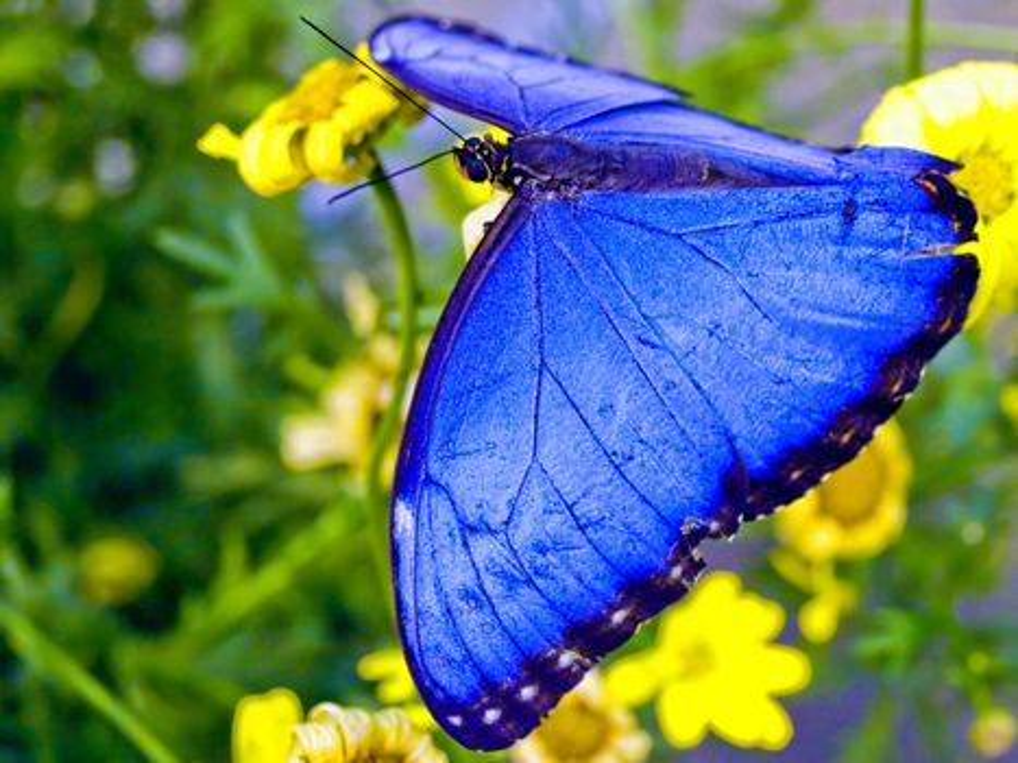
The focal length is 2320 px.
Estimate depth: the yellow flower near 312,129. Measure in cm. Just the number.
=> 22.5
